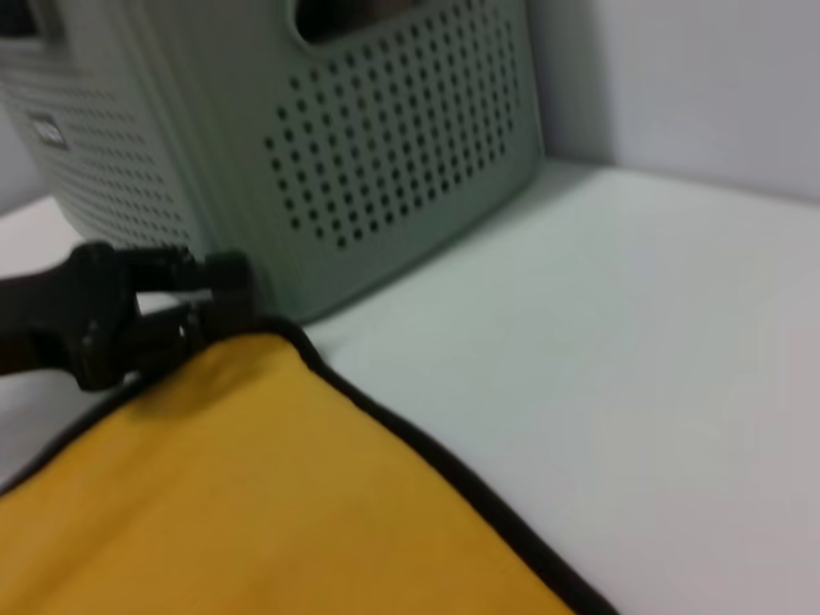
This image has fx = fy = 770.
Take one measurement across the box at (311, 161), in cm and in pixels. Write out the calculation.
True span ≈ 31.3 cm
Opposite edges: (37, 161), (538, 161)
Apparent span = 538 - 37 = 501 px
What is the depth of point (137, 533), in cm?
28.5
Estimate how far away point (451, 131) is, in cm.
43.3
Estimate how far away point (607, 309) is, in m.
0.36
